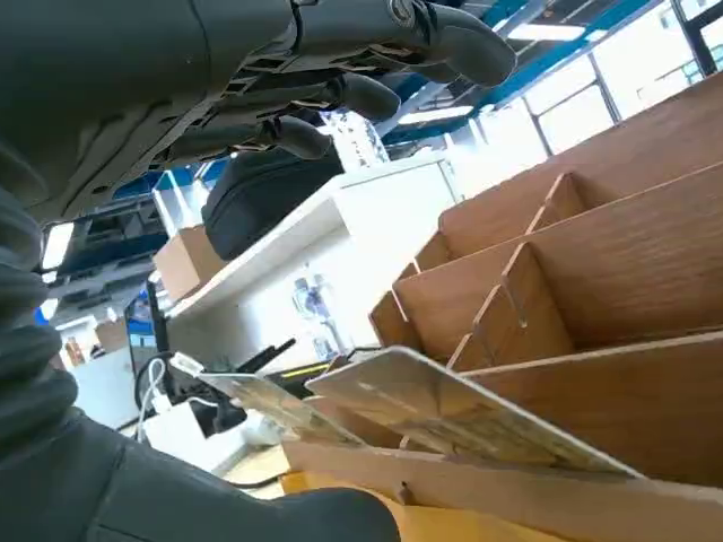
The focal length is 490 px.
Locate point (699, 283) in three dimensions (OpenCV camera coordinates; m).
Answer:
(0.107, 0.004, 0.145)

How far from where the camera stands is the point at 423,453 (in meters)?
0.134

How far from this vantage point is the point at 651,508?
3.06 inches

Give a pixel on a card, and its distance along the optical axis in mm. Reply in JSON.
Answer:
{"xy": [446, 412], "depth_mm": 93}

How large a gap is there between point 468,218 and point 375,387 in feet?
0.627

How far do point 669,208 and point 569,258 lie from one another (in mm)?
40

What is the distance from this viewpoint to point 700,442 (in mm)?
99

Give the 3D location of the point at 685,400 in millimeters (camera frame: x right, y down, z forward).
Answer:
(69, 28, 98)

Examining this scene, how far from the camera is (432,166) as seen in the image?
641 mm

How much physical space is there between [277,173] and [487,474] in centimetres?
60.6

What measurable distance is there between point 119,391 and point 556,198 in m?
1.452

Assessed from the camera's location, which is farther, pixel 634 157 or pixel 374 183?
pixel 374 183

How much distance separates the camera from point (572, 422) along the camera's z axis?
122mm

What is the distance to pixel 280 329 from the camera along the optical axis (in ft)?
3.586

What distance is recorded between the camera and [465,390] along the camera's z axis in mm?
78

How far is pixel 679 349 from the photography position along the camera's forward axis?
3.73 inches

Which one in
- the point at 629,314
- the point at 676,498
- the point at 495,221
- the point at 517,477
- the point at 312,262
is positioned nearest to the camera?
the point at 676,498

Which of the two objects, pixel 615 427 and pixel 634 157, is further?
pixel 634 157
